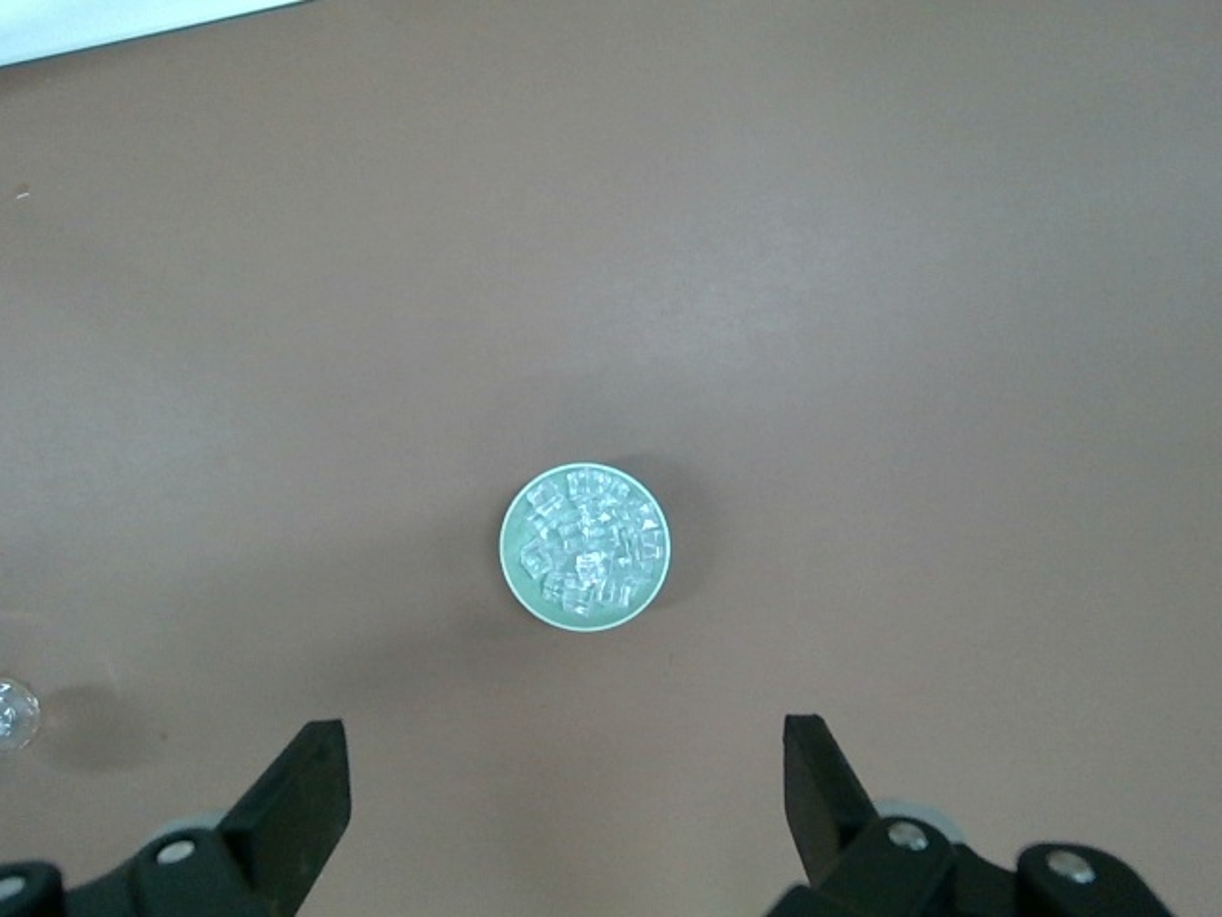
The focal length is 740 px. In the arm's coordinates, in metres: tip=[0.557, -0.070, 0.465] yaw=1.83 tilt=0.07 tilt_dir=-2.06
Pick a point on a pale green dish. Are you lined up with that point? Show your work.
Pale green dish: at (518, 511)
Spot straight below the gripper: (622, 497)
Offset right in the picture ≈ -0.083 m
Offset up in the picture ≈ -0.010 m
Picture right, in the arm's axes = (cos(yaw), sin(yaw)) = (cos(1.83), sin(1.83)) = (-0.256, 0.967)
Picture up, in the arm's axes = (-sin(yaw), cos(yaw)) = (-0.967, -0.256)
Move = offset right × picture right + offset up × picture up = -0.083 × (-0.256, 0.967) + (-0.010) × (-0.967, -0.256) = (0.031, -0.078) m
Target = tip + move = (0.557, -0.070) + (0.031, -0.078) = (0.588, -0.148) m
Distance to move = √(0.031² + (-0.078)²) = 0.084 m
Lined up (within 0.02 m)? 0.084 ≥ 0.02, so no
